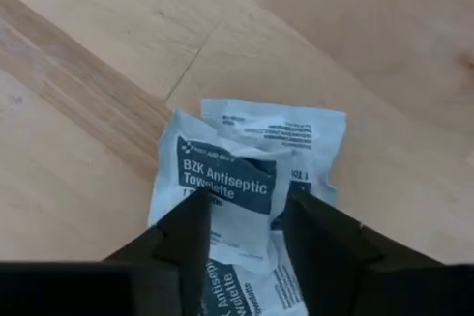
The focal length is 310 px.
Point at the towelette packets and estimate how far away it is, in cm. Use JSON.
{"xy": [236, 177], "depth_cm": 10.2}
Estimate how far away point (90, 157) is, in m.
0.12
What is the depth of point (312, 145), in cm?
10.3
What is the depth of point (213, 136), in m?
0.10
